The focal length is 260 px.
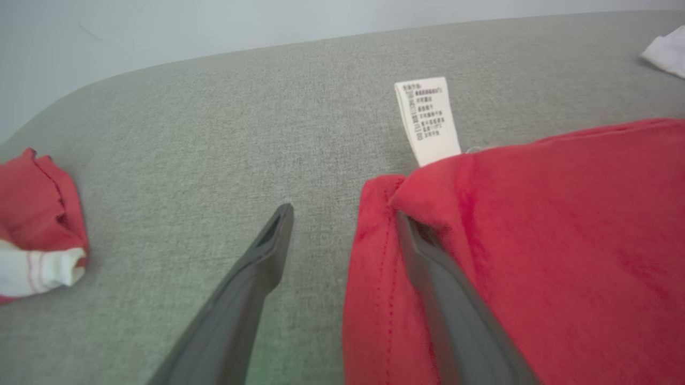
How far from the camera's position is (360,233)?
0.10 meters

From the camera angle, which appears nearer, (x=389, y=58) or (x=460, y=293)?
(x=460, y=293)

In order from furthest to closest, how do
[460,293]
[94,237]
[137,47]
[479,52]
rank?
1. [137,47]
2. [479,52]
3. [94,237]
4. [460,293]

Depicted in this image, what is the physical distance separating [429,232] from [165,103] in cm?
21.6

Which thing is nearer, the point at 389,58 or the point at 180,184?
the point at 180,184

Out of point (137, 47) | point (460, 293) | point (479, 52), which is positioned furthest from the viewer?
point (137, 47)

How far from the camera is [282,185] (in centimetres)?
12.7

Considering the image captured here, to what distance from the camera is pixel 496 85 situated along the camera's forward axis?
16.6 cm

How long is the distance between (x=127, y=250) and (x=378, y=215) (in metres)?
0.11

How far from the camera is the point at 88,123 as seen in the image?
0.20 meters

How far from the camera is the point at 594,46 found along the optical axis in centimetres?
19.6

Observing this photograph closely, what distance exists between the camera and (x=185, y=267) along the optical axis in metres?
0.11

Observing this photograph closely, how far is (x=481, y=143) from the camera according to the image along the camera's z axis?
13.3 centimetres

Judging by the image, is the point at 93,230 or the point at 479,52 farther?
the point at 479,52

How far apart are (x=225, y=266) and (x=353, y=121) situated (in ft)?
0.34

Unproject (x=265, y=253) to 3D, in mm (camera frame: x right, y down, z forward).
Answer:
(-24, 15, 80)

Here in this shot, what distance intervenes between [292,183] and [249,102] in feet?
0.29

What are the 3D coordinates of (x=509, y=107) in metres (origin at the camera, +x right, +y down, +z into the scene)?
(0.098, -0.058, 0.150)

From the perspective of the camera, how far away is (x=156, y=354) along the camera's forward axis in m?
0.09

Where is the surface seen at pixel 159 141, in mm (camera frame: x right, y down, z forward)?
(-117, -40, 161)

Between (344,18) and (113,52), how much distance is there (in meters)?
0.35

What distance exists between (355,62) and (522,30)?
16.6 centimetres

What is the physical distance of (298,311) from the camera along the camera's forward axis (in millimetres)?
93
